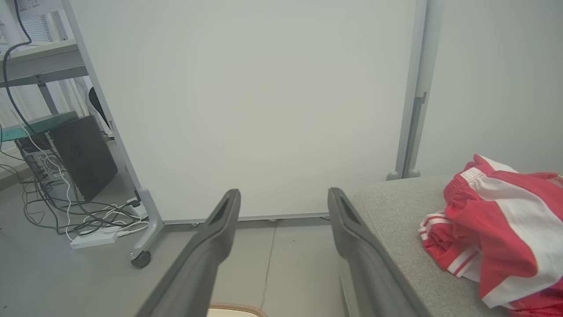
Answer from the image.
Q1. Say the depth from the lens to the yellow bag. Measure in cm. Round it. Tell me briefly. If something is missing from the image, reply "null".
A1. null

